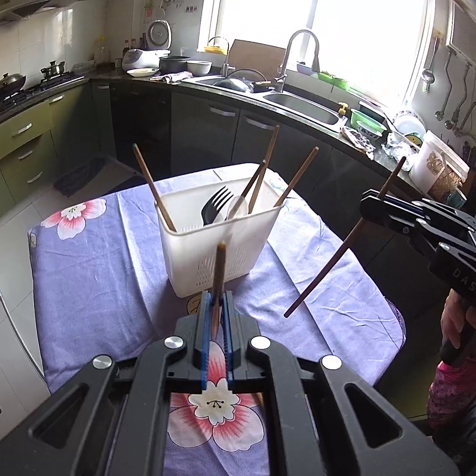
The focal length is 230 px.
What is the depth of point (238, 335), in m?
0.087
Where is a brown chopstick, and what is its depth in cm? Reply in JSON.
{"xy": [160, 204], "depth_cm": 23.2}
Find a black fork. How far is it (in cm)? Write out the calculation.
Location: (209, 211)
Opposite edges: (203, 221), (227, 189)
Size in the image = √((227 - 203)² + (221 - 189)²) = 40 px
Actual size ≈ 5.1 cm
Depth = focal length × actual size / size in the image = 230 × 5.1 / 40 = 29.3 cm
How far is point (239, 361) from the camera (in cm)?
7.3
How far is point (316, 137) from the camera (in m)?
0.714
